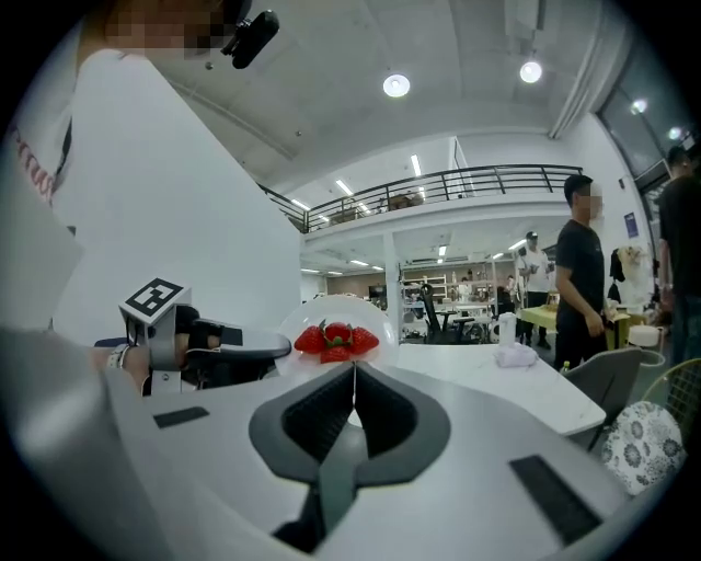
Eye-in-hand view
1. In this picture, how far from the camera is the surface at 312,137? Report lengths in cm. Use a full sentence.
The camera is separated from the surface at 312,137 by 433.1cm.
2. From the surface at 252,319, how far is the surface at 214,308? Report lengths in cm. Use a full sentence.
The direct distance between the surface at 252,319 and the surface at 214,308 works out to 45.2cm.
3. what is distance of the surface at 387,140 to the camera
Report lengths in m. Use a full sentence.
The distance from the camera to the surface at 387,140 is 3.840m.
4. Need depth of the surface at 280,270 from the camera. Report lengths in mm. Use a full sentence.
The z-distance from the camera to the surface at 280,270 is 2109mm.
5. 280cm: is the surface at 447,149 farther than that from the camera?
yes
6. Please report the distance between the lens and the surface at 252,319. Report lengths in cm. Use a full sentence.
In camera coordinates, the surface at 252,319 has a depth of 162.3cm.
